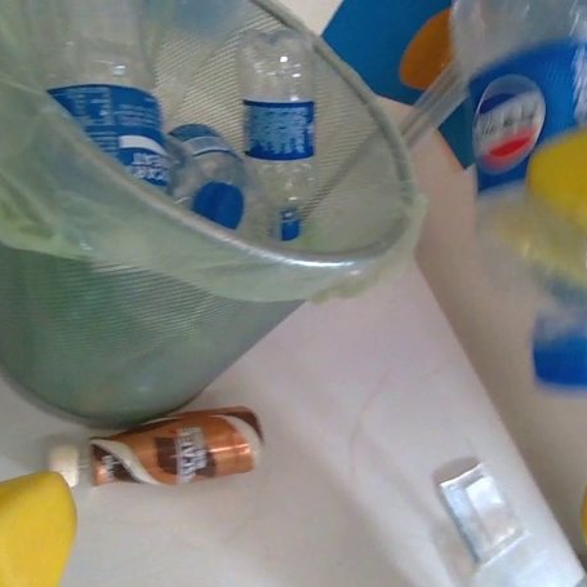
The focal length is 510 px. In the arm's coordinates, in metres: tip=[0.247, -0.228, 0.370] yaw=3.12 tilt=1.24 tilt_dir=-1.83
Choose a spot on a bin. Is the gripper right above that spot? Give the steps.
Bin: at (98, 348)
Spot straight below the gripper: below the image
Gap right in the image ~ -0.025 m
Gap up in the image ~ 0.154 m
Image right, in the arm's axes = (cos(yaw), sin(yaw)) = (cos(3.12), sin(3.12)) = (-1.000, 0.022)
Image up, in the arm's axes = (-sin(yaw), cos(yaw)) = (-0.022, -1.000)
Move = gap right * image right + gap up * image up = -0.025 * (-1.000, 0.022) + 0.154 * (-0.022, -1.000) = (0.022, -0.155) m
Goal = tip + move = (0.247, -0.228) + (0.022, -0.155) = (0.269, -0.383) m
Distance to move = sqrt(0.022**2 + (-0.155)**2) = 0.157 m
Lined up (within 0.02 m)? 0.157 >= 0.02, so no
